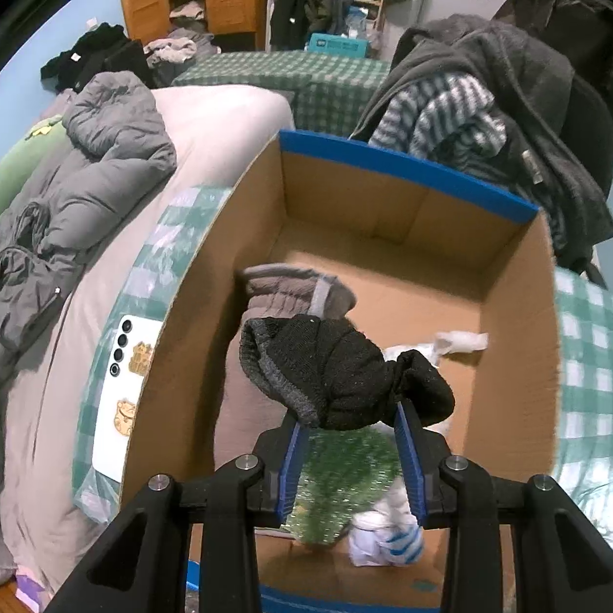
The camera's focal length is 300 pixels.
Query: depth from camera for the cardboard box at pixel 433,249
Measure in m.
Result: Roughly 0.281 m.
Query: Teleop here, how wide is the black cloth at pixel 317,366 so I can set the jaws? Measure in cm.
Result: I'd estimate 3.9 cm.
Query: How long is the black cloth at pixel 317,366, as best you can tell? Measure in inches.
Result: Maybe 3.4 in.
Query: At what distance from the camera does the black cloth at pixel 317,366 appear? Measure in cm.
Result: The black cloth at pixel 317,366 sits about 10.5 cm away.
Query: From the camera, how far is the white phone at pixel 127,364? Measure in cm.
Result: 22.0 cm, roughly.
